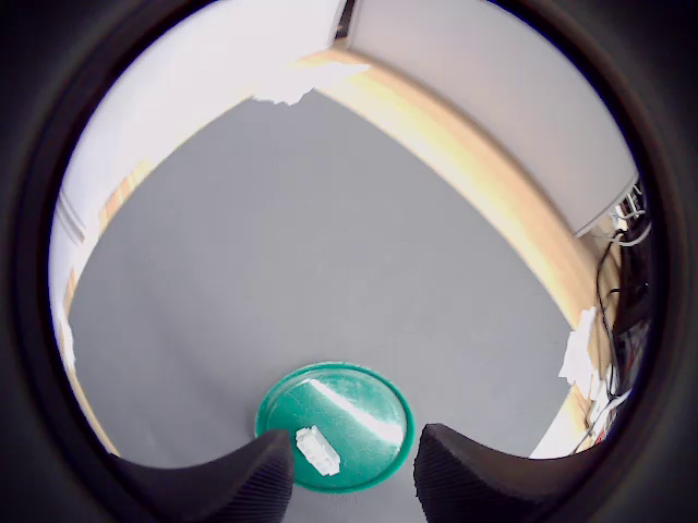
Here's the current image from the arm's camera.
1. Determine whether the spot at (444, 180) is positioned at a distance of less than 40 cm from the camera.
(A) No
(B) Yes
(B) Yes
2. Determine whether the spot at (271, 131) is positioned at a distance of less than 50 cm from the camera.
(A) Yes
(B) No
(A) Yes
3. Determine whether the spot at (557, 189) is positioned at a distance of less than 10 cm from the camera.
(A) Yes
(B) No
(B) No
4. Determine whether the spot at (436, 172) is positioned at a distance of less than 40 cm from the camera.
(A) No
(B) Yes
(B) Yes
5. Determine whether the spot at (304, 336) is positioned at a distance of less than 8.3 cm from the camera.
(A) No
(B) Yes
(A) No
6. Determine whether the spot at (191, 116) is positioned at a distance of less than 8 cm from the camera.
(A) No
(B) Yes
(A) No
